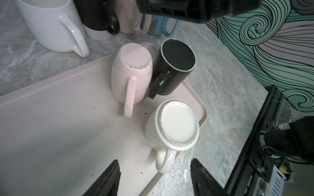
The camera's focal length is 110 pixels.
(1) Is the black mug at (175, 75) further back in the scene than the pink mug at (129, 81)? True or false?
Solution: true
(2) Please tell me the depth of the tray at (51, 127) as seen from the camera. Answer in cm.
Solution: 19.0 cm
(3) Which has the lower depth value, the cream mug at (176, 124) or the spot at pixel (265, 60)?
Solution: the cream mug at (176, 124)
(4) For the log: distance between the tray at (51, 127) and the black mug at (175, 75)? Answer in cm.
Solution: 23.7 cm
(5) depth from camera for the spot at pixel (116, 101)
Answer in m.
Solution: 0.243 m
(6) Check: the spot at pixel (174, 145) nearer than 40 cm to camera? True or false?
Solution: true
